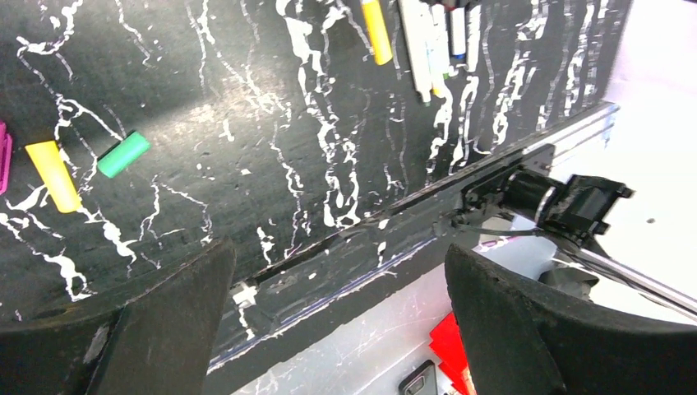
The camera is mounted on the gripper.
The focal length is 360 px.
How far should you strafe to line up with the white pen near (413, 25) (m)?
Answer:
Maybe 0.059 metres to the right.
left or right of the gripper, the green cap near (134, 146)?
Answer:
Going by the photo, left.
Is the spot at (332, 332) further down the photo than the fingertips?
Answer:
Yes.
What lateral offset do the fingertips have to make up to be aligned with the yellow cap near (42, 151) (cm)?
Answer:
15.7 centimetres to the left to line up with the yellow cap near (42, 151).
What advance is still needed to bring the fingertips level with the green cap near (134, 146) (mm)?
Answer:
80 millimetres.
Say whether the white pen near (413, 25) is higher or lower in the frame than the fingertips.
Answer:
The white pen near (413, 25) is higher in the frame.
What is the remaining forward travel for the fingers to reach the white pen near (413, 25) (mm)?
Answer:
Approximately 220 millimetres.
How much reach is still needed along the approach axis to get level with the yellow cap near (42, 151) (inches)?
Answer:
2.2 inches forward.
